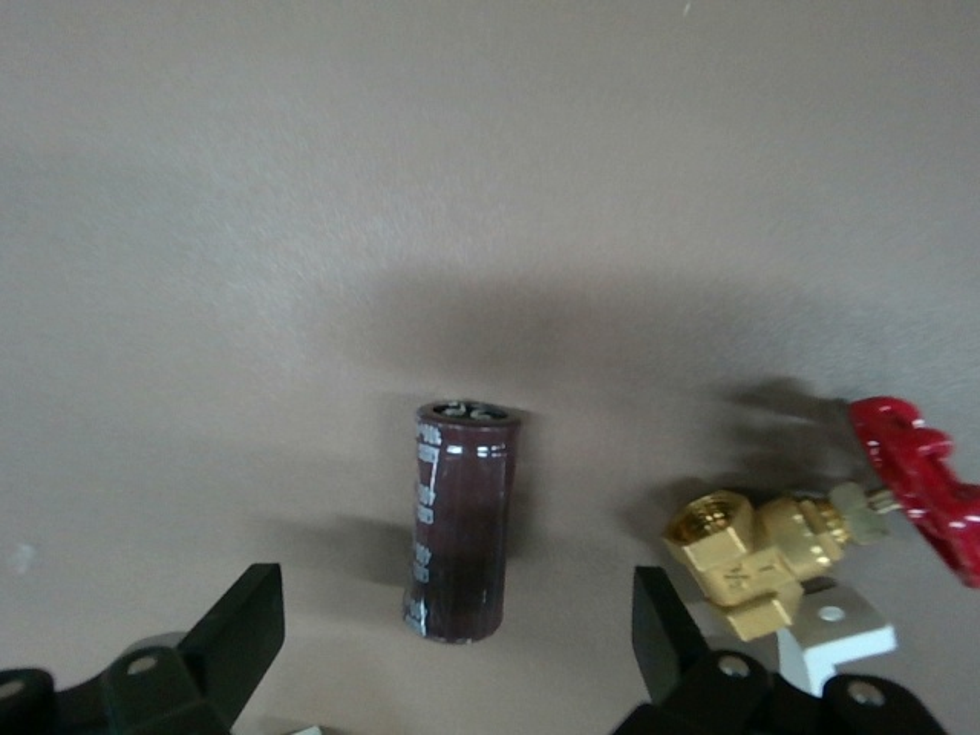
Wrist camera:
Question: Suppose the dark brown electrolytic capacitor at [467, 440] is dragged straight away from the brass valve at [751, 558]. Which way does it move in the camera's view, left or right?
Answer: left

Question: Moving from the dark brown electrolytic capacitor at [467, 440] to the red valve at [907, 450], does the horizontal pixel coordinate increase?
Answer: yes

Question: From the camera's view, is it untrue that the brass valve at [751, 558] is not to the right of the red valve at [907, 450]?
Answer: no

